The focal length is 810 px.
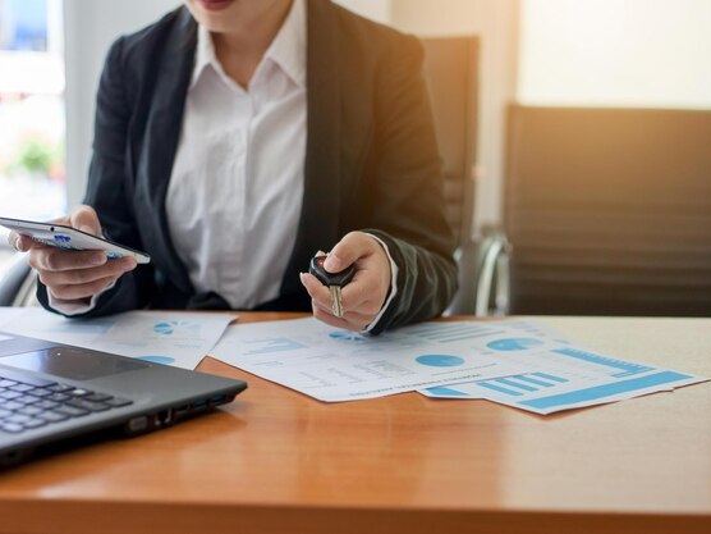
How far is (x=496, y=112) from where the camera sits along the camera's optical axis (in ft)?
10.5

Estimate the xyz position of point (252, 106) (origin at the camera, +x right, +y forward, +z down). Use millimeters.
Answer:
(-161, 1261, -249)

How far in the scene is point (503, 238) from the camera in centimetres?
178

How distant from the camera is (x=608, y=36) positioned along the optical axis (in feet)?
10.2

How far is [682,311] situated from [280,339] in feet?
3.75

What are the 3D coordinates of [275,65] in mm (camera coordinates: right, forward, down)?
(-125, 1261, -313)

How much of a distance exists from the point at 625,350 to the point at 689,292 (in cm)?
91

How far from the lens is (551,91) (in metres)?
3.20

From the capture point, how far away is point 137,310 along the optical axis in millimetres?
1116

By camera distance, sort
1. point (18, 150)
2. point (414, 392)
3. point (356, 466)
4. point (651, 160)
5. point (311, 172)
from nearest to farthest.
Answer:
point (356, 466) → point (414, 392) → point (311, 172) → point (651, 160) → point (18, 150)

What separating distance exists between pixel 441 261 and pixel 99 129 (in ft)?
1.97

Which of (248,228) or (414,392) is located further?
(248,228)

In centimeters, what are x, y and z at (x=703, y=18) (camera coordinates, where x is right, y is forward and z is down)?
(131, 305, -93)

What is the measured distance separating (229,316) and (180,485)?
0.57 metres

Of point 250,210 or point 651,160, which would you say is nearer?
point 250,210

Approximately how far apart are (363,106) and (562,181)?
688 millimetres

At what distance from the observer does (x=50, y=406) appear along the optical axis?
57cm

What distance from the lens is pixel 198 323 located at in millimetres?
1019

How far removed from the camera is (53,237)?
810mm

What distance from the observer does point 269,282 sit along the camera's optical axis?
4.18 ft

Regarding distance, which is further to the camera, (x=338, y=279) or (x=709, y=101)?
(x=709, y=101)

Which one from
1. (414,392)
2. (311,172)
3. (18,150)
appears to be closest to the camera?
(414,392)

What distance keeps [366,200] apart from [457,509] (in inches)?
33.7
